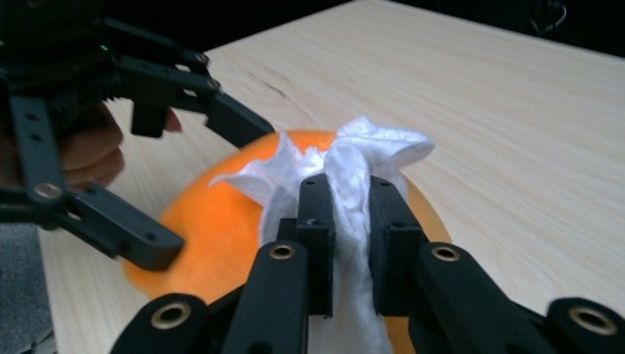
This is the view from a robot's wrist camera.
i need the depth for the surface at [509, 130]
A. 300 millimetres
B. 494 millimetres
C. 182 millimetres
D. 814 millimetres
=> A
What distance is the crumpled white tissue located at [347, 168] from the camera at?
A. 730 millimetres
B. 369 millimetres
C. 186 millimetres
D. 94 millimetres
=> D
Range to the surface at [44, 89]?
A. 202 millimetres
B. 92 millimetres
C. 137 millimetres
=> C
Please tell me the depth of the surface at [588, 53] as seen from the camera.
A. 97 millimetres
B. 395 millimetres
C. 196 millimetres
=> B
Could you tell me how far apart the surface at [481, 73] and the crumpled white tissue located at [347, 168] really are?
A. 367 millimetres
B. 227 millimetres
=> A
